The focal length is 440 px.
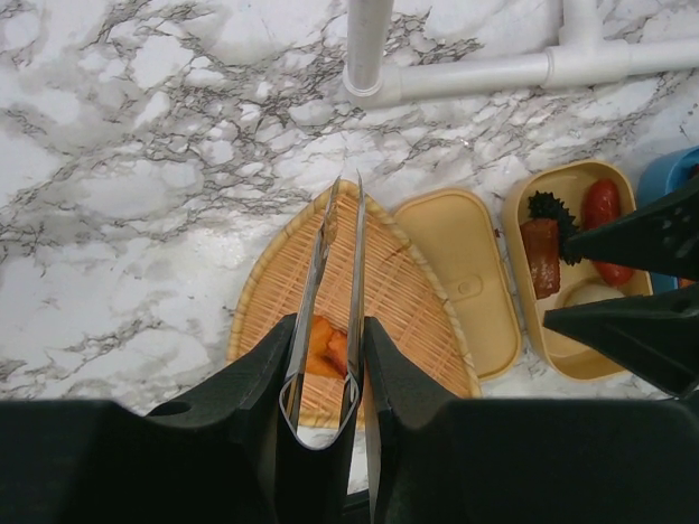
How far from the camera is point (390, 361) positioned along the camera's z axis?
0.101 metres

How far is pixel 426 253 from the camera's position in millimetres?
406

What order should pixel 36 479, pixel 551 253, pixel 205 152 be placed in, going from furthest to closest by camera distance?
pixel 205 152 → pixel 551 253 → pixel 36 479

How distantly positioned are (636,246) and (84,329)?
0.473 meters

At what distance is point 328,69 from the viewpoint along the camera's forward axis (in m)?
0.400

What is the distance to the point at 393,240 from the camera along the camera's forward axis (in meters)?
0.384

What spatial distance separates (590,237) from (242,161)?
296 mm

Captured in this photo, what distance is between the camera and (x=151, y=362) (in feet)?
1.399

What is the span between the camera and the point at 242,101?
40.3cm

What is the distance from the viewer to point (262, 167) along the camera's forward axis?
40.9cm

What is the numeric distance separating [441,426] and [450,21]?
1.422ft

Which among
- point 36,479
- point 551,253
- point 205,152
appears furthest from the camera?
point 205,152

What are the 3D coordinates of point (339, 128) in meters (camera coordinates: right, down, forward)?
(-0.009, -0.123, 0.405)

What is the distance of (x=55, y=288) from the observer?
1.378 ft

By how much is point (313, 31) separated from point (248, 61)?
0.064m

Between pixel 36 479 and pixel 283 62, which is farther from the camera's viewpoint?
pixel 283 62

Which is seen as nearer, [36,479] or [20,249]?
[36,479]

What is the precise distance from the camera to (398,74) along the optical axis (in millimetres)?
369

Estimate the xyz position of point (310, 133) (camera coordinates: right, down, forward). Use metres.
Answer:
(-0.036, -0.118, 0.406)

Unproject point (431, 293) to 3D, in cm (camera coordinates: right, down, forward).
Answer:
(7.3, 2.8, 38.7)

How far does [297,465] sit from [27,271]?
0.431m

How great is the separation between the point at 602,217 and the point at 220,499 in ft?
1.332
